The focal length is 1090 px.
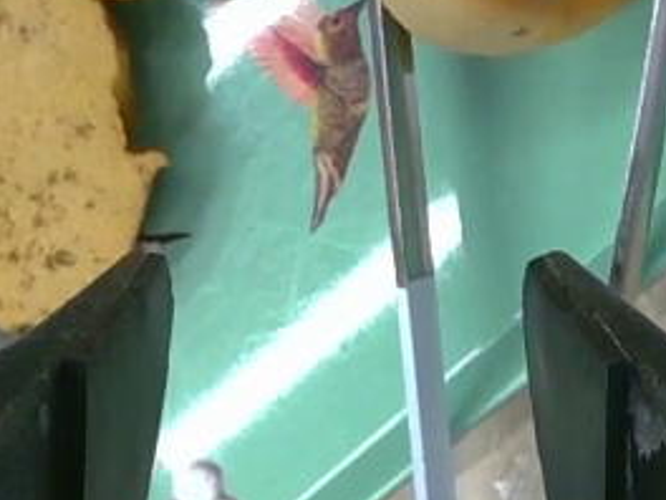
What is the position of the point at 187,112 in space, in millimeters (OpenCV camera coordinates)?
(-40, -38, 299)

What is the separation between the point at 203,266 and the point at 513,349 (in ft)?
0.297

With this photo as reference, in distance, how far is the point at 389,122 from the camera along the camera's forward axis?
0.245 metres

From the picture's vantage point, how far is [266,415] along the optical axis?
0.306 metres

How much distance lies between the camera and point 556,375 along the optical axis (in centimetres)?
12.7

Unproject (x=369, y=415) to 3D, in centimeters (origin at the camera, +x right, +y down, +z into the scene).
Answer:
(1.0, 4.3, 29.2)

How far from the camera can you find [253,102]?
29.0 centimetres

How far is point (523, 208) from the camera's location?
0.264 m

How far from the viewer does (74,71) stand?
281 mm

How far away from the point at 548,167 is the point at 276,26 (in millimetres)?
80

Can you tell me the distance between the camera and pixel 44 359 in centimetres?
10.5

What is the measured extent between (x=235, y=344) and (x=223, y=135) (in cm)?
5.8

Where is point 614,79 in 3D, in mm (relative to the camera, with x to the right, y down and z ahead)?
(65, -40, 250)

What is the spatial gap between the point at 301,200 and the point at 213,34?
51mm

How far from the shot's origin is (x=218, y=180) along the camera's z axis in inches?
11.75

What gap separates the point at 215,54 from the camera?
0.292 meters
